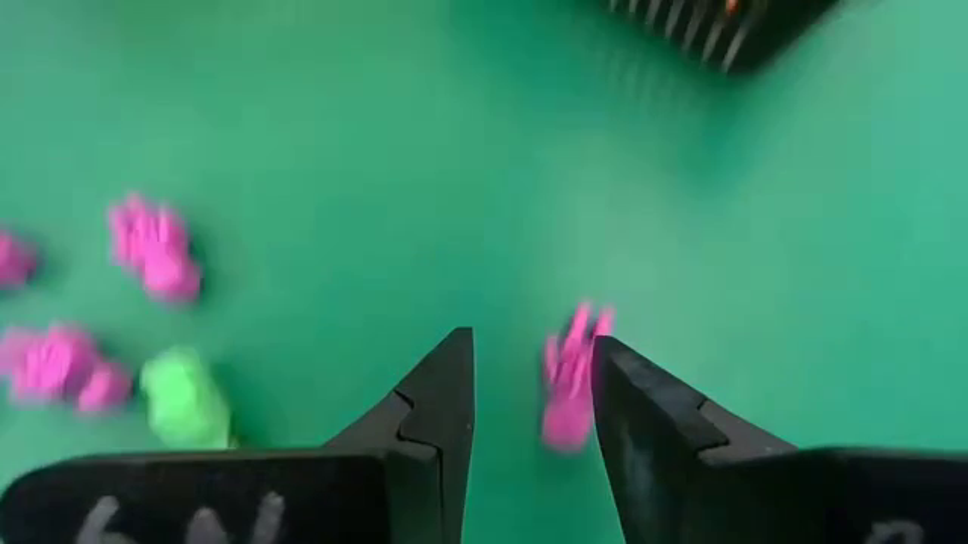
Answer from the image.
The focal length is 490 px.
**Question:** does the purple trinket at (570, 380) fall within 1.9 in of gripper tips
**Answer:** yes

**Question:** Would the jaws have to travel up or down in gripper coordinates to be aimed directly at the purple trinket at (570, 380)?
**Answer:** down

